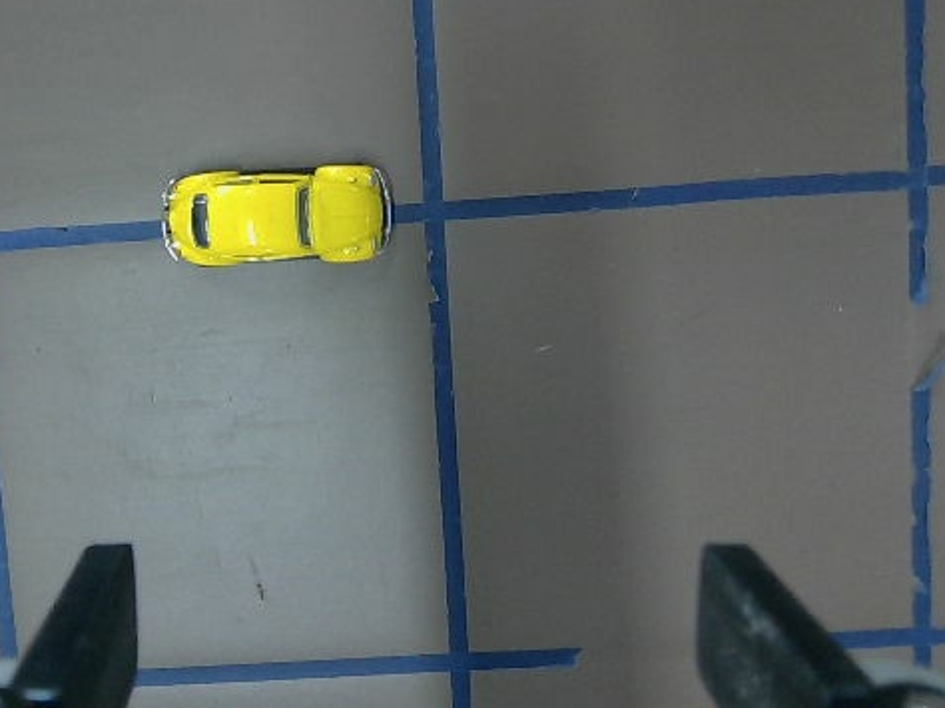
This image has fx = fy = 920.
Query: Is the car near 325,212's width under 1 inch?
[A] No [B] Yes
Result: [A] No
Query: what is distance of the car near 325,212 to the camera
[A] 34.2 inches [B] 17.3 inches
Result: [B] 17.3 inches
